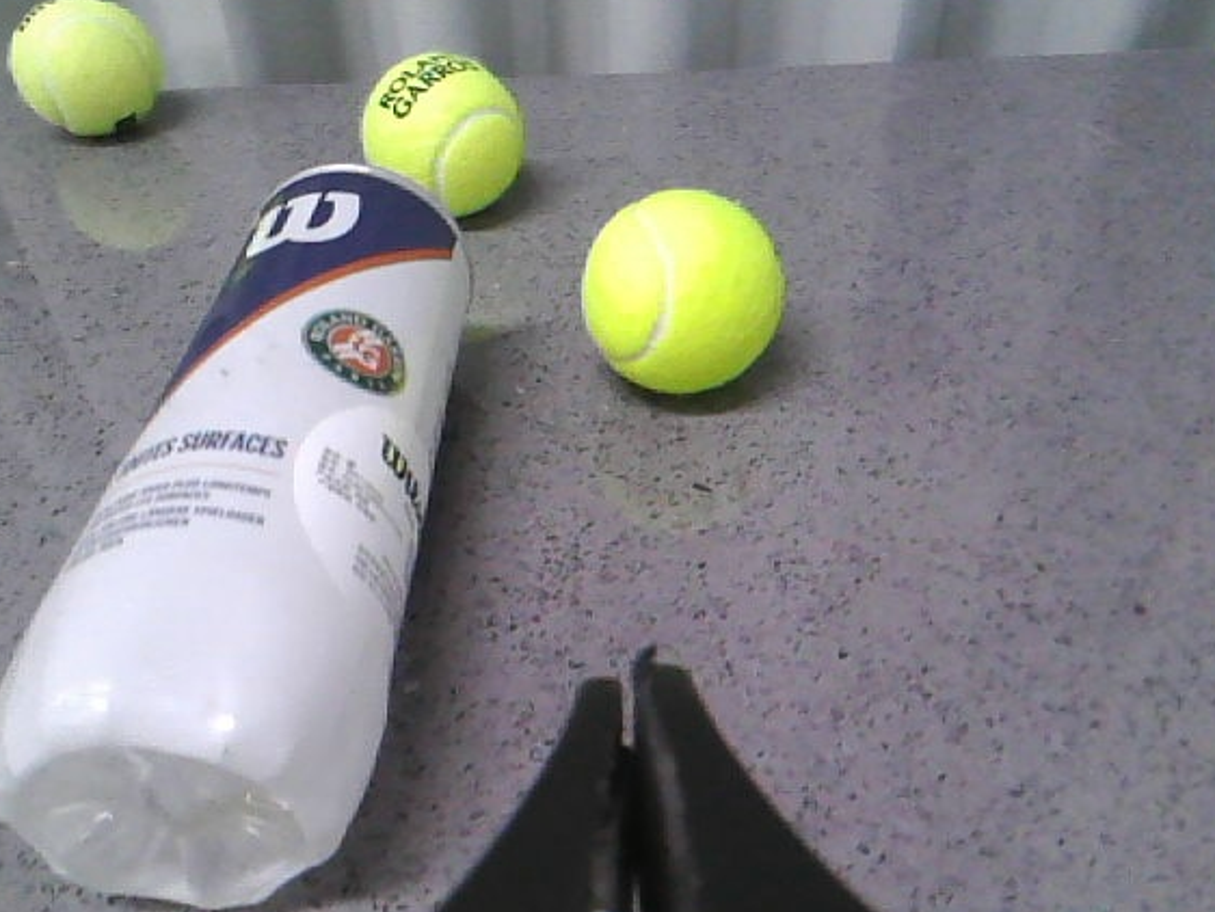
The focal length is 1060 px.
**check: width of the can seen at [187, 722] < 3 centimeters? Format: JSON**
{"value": false}

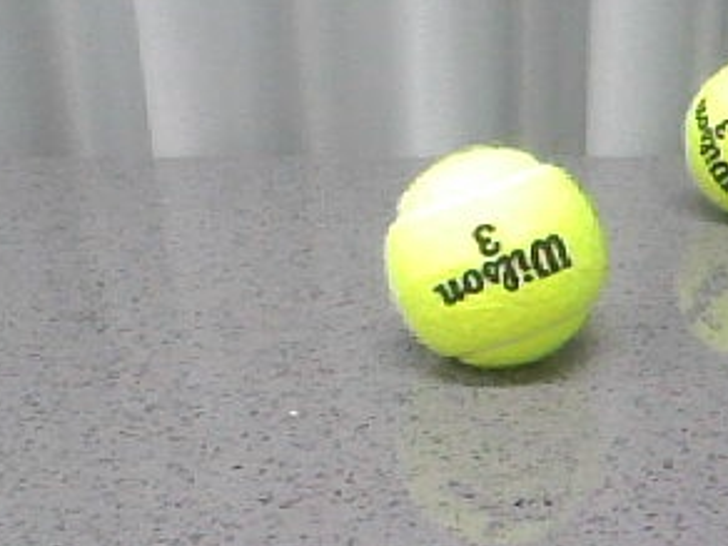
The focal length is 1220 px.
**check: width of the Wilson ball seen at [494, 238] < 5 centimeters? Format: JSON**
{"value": false}

